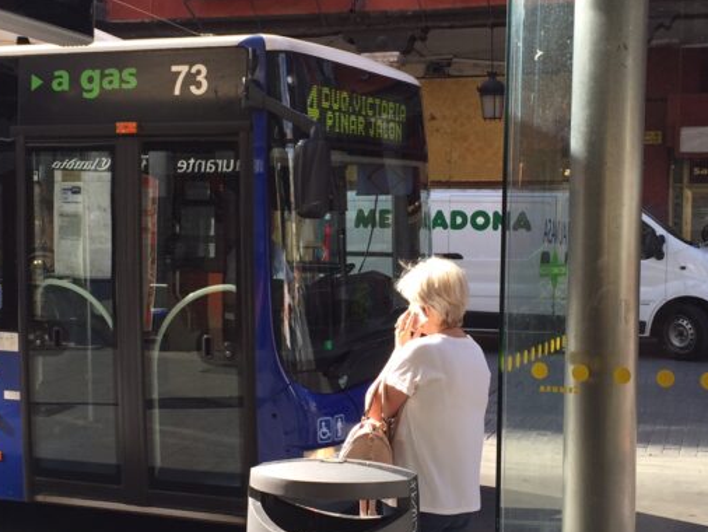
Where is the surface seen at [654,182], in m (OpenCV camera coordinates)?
(0.85, -0.24, 3.35)

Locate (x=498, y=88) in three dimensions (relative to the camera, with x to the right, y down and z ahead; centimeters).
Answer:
(182, -223, 1488)

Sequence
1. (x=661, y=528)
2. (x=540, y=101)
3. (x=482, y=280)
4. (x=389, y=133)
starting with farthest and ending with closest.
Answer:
(x=482, y=280), (x=389, y=133), (x=661, y=528), (x=540, y=101)

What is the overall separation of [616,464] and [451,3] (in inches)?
625

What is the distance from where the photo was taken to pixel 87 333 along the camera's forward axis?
680 centimetres

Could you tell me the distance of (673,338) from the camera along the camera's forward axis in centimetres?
350

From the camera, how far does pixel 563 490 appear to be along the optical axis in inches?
131

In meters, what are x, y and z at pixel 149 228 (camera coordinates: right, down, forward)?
(-1.18, -0.21, 6.75)

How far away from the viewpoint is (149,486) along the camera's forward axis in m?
6.66

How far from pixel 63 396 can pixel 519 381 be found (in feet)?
13.8

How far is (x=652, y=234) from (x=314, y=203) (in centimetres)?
312

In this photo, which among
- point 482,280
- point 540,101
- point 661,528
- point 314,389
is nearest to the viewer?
point 540,101

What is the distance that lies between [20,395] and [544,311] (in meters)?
4.41

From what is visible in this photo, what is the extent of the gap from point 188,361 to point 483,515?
2726mm

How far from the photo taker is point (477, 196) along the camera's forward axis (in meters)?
17.0

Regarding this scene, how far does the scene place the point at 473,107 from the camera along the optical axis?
686 inches

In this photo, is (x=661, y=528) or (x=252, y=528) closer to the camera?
(x=252, y=528)

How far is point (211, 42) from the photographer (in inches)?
259

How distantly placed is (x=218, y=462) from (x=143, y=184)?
1.65 meters

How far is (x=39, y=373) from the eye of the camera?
22.5 feet

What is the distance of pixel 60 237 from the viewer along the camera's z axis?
6910 millimetres

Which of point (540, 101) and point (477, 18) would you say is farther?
point (477, 18)

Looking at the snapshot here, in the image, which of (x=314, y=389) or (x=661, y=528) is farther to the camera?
(x=314, y=389)
